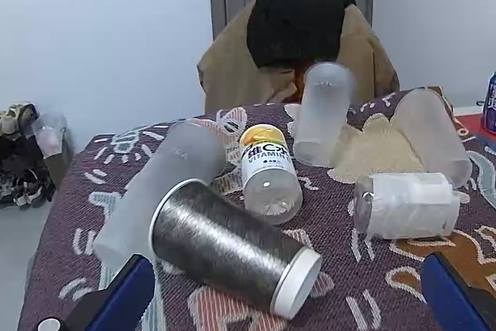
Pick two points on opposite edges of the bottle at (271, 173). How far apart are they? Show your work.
True size ≈ 5.7 cm
Opposite edges: (242, 176), (295, 172)
Size in the image = sqrt((295 - 242)^2 + (176 - 172)^2) = 53 px
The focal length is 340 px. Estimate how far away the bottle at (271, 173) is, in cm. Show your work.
Distance = focal length * true size / size in the image = 340 * 5.7 / 53 = 36.6 cm
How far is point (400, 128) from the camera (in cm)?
51.3
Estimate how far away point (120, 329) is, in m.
0.082
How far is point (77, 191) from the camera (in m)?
0.375
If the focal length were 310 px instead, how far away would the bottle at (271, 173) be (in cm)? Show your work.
Distance = focal length * true size / size in the image = 310 * 5.7 / 53 = 33.3 cm
